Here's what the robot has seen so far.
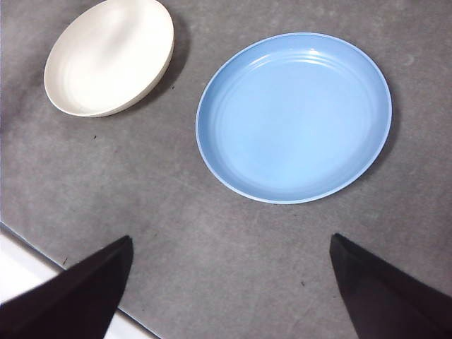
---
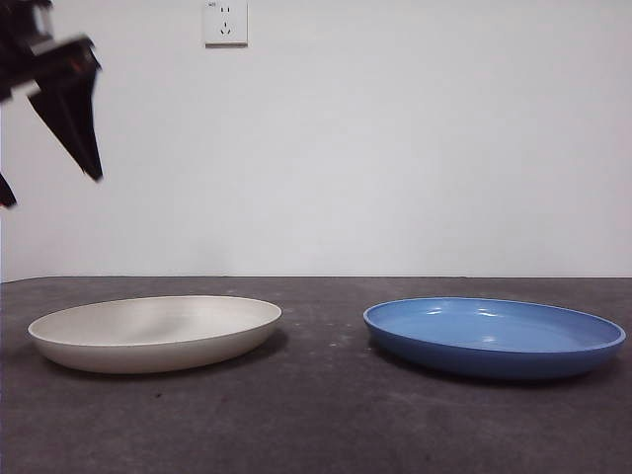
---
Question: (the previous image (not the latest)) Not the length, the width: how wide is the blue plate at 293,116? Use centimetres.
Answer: 19.8 cm

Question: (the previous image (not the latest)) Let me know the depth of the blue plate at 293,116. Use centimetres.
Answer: 35.1 cm

